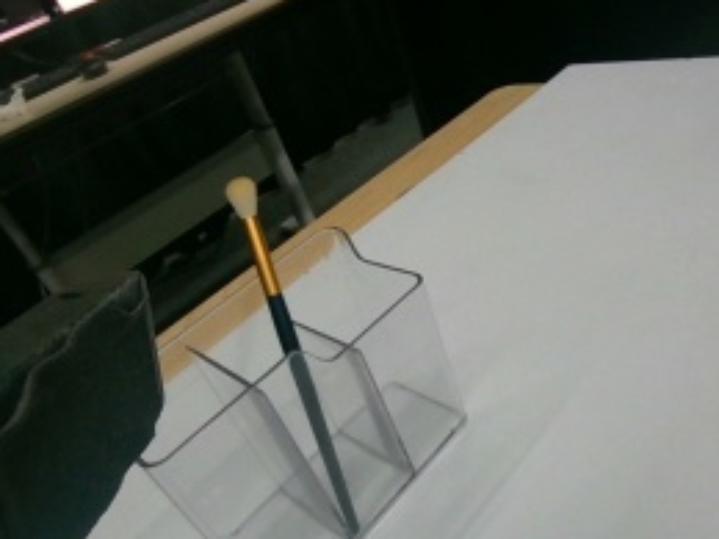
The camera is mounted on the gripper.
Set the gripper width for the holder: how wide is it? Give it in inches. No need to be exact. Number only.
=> 5
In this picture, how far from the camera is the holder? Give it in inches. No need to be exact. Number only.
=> 8
